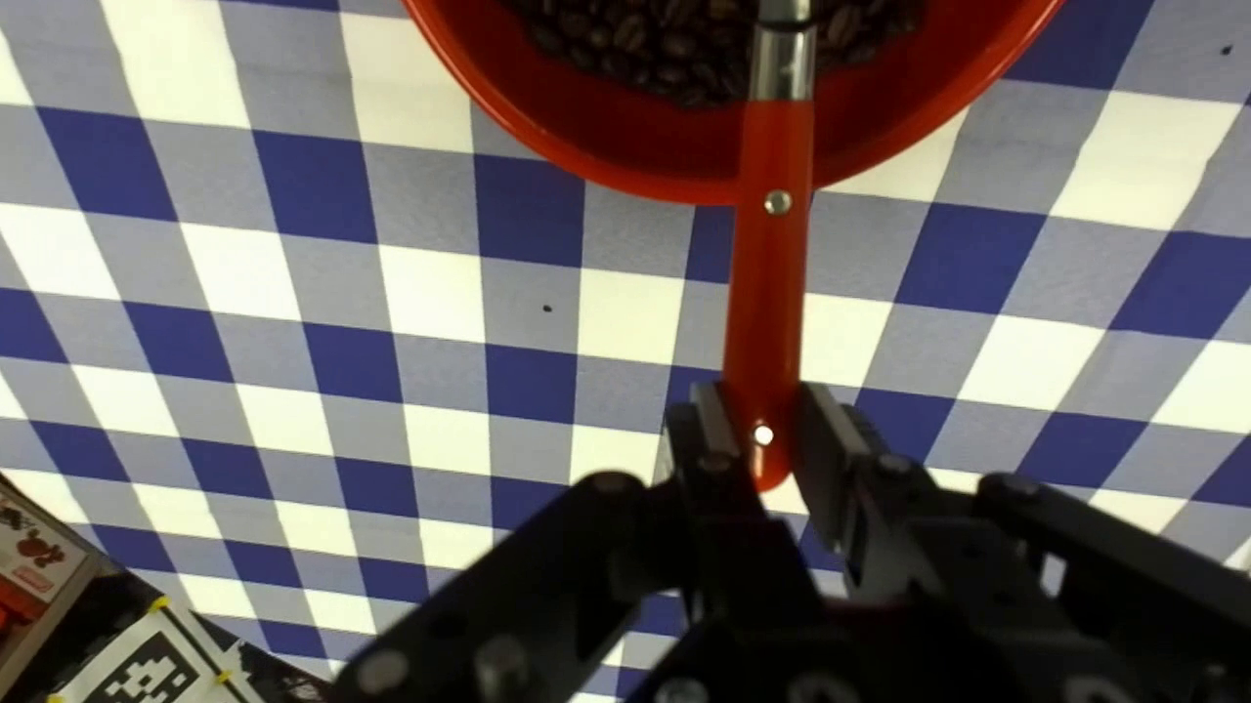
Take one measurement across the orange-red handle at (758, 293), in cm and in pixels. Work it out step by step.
Actual span ~ 1.6 cm
Edge pixels: (730, 292), (803, 297)
Span in pixels = sqrt((803 - 730)**2 + (297 - 292)**2) = 73 px
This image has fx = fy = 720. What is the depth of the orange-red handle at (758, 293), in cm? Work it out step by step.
Depth = focal length * actual span / span in pixels = 720 * 1.6 / 73 = 15.8 cm
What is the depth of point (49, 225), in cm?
29.7
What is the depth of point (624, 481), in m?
0.119
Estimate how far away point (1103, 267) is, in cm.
26.1
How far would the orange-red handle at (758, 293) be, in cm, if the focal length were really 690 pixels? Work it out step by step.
Depth = focal length * actual span / span in pixels = 690 * 1.6 / 73 = 15.1 cm
